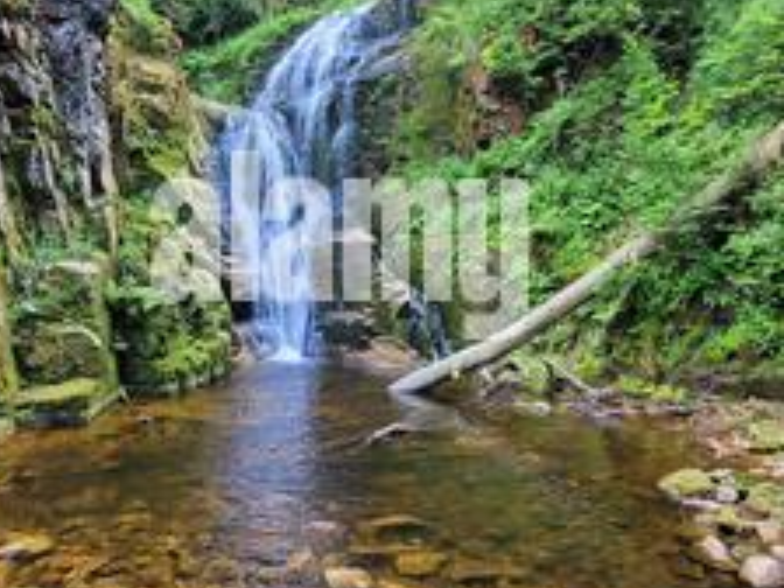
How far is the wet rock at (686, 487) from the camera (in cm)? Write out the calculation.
Edge pixels: (658, 485), (715, 485)
Actual size ≈ 34.8 cm
Size in pixels = 715 − 658 = 57 px
Focal length ≈ 700 px
Depth = focal length × actual size ÷ size in pixels = 700 × 34.8 ÷ 57 = 427.4 cm
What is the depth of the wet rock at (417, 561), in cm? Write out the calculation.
Edge pixels: (393, 560), (446, 560)
Actual size ≈ 26.5 cm
Size in pixels = 446 − 393 = 53 px
Depth = focal length × actual size ÷ size in pixels = 700 × 26.5 ÷ 53 = 350.0 cm
